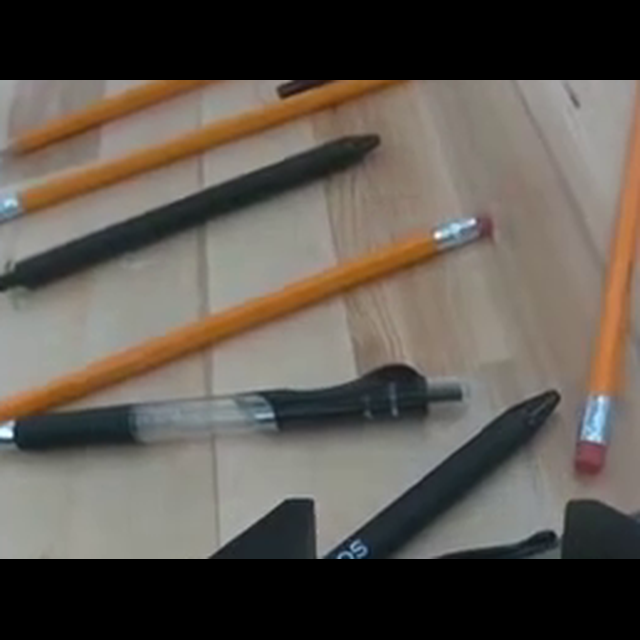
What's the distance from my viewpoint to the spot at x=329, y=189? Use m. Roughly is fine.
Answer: 0.28 m.
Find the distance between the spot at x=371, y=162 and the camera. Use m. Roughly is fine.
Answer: I'd estimate 0.29 m.
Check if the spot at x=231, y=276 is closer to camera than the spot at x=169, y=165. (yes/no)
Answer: Yes.
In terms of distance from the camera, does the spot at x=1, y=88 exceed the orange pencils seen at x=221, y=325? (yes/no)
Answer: Yes.
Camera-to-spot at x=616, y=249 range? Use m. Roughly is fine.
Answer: Looks like 0.23 m.
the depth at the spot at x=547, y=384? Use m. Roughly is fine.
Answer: Roughly 0.21 m.
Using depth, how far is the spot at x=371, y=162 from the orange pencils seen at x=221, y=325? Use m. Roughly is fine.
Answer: roughly 0.08 m
